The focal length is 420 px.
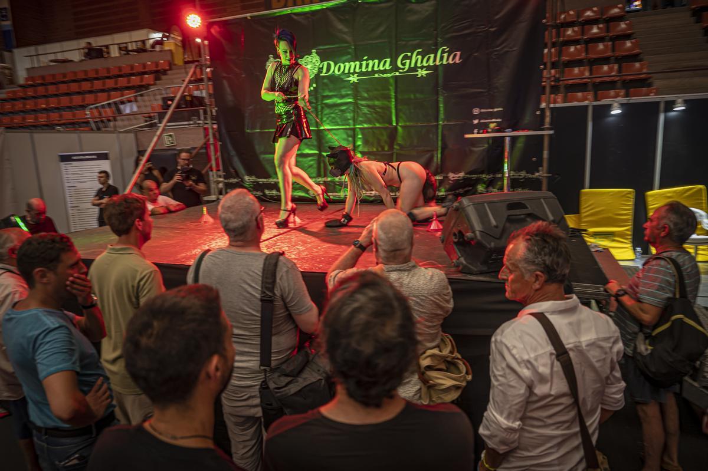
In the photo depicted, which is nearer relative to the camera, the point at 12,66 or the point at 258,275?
the point at 258,275

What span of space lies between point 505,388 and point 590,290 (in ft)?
4.61

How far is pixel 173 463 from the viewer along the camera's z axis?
85 cm

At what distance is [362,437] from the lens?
89cm

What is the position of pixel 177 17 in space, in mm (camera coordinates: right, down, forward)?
(-6183, -7643, 14820)

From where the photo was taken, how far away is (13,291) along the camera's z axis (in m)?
2.12

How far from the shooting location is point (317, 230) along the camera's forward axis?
4.38 m

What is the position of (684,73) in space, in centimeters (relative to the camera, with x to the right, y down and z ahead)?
(607, -297, 775)

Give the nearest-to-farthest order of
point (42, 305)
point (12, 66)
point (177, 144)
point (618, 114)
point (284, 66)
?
point (42, 305)
point (284, 66)
point (618, 114)
point (177, 144)
point (12, 66)

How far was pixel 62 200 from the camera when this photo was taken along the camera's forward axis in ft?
25.1

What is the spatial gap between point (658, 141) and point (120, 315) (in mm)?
6521

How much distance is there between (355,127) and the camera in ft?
19.7

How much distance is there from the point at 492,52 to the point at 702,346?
408 centimetres

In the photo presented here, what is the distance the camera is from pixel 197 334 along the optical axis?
0.93 metres

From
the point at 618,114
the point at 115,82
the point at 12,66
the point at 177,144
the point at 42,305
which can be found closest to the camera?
the point at 42,305

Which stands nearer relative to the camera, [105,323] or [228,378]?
[228,378]

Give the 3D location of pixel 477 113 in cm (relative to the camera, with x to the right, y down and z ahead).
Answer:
(155, -154, 532)

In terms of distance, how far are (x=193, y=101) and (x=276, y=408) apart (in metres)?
9.01

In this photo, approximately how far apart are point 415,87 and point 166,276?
3938mm

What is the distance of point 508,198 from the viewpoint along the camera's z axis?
2.78 m

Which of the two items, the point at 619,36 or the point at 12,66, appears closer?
the point at 619,36

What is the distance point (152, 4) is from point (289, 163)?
14.5 metres

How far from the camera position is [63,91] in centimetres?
1396
